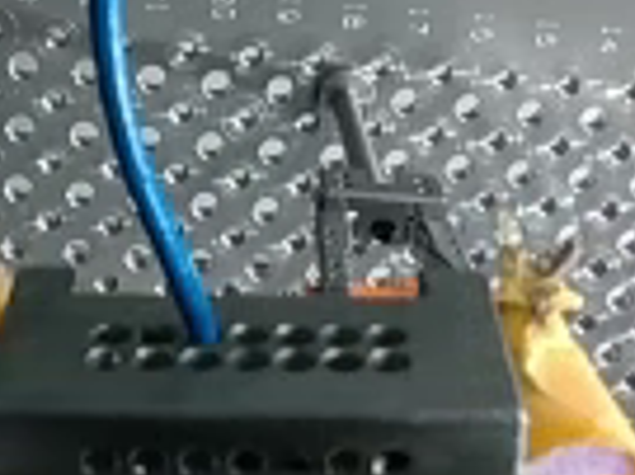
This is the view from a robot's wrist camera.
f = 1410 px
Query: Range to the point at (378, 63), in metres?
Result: 0.462 metres
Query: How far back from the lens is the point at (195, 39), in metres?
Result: 0.459 metres
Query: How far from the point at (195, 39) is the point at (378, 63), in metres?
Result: 0.060 metres
